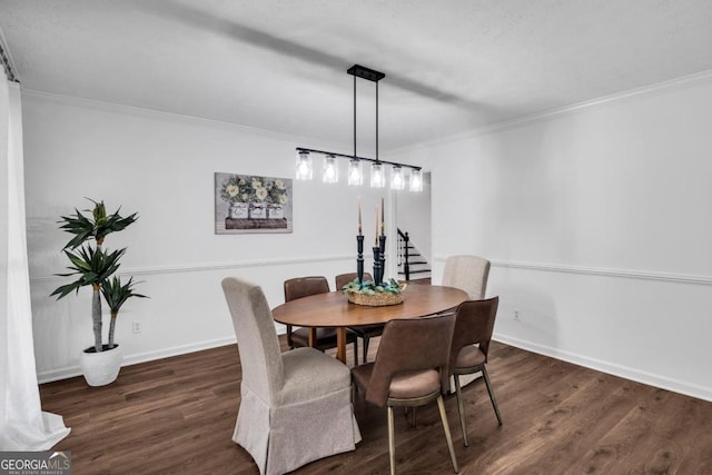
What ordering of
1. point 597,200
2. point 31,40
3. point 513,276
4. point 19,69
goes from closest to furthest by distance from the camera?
point 31,40 < point 19,69 < point 597,200 < point 513,276

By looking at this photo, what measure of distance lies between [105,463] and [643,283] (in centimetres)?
409

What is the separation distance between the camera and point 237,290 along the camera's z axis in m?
1.89

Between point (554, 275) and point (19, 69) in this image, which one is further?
point (554, 275)

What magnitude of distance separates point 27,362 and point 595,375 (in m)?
4.37

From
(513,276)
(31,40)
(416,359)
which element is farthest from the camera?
(513,276)

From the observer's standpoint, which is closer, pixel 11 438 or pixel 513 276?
pixel 11 438

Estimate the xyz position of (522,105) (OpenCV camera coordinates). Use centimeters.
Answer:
(157, -125, 341)

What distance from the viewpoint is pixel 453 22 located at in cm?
202

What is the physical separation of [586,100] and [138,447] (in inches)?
172

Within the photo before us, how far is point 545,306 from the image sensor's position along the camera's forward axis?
12.2 feet

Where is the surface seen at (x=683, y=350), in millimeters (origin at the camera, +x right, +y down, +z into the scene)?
(2595, 899, 2865)

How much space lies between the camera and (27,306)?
7.88ft

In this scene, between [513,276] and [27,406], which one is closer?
[27,406]

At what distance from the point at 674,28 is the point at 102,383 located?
475 centimetres

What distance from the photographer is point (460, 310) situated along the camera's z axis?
214 cm

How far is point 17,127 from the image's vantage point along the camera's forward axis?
2.47 m

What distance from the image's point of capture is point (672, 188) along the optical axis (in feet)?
9.52

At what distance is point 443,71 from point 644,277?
2.40 meters

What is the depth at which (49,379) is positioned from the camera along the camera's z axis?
3133 millimetres

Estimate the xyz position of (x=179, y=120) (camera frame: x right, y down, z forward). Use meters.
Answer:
(-1.81, -1.20, 3.72)

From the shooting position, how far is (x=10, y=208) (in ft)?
7.61

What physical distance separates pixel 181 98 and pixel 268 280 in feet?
7.13
